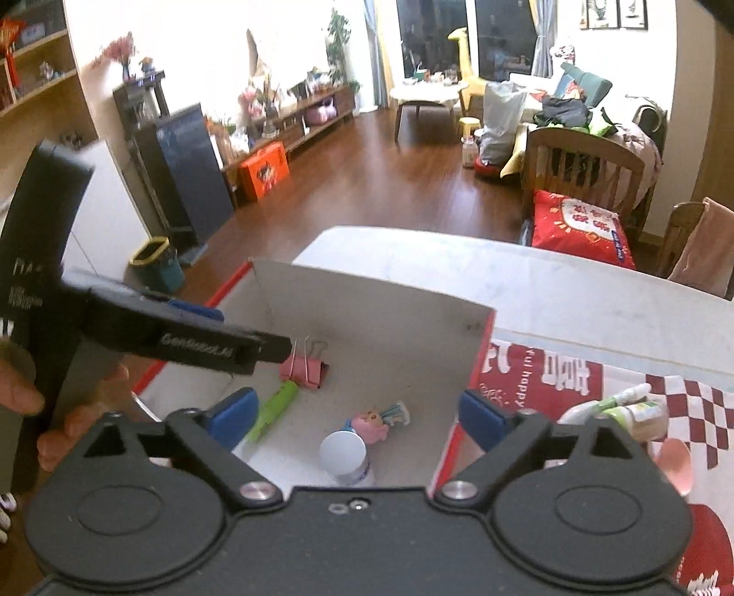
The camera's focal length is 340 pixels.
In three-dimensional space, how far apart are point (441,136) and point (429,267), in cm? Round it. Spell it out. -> Three hundred seven centimetres
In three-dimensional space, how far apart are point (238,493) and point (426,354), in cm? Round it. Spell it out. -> Thirty-two centimetres
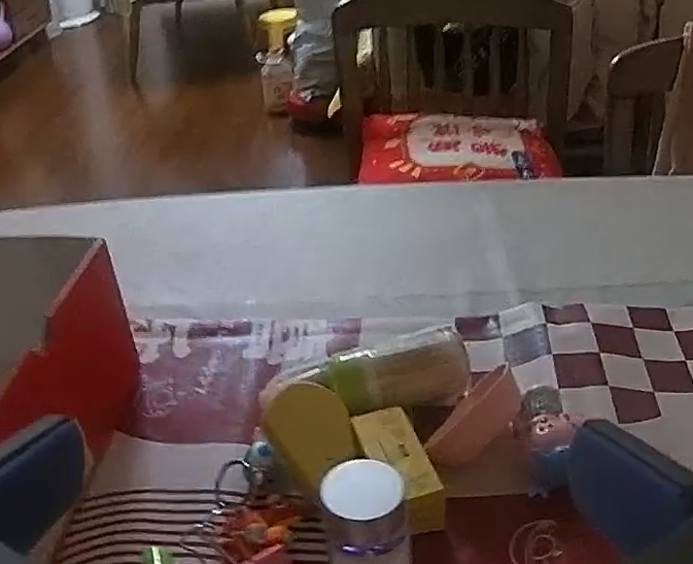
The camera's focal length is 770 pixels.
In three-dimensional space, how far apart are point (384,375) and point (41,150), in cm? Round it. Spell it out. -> Two hundred seventy-six centimetres
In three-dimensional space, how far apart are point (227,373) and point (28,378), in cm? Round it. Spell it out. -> Seventeen centimetres
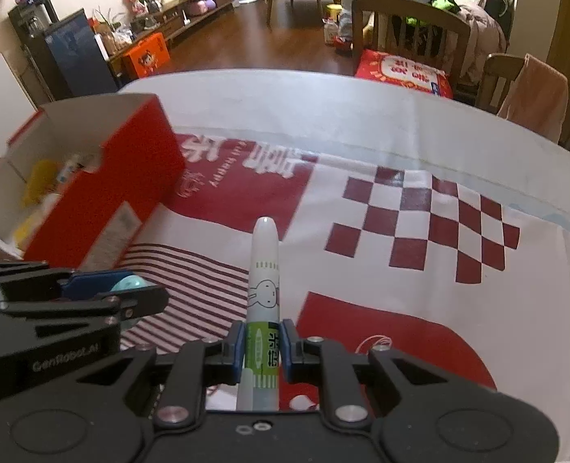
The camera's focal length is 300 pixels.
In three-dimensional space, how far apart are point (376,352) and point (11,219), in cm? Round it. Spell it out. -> Fifty-three centimetres
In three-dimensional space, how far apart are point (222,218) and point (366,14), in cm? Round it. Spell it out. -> Two hundred twenty-four centimetres
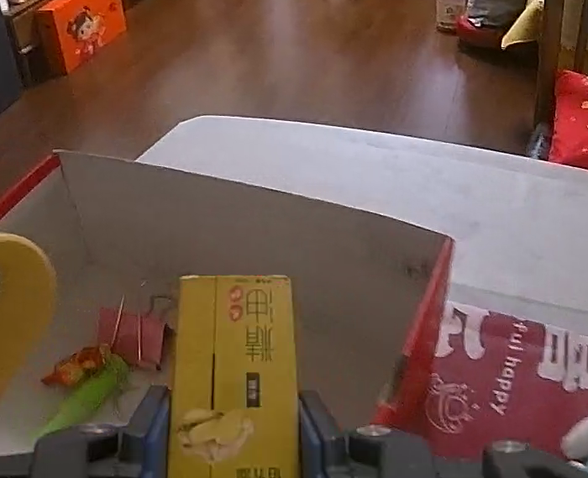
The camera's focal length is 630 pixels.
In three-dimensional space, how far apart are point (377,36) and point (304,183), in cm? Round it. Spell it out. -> Two hundred twenty-three centimetres
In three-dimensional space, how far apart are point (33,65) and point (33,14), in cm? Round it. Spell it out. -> Twenty-two centimetres
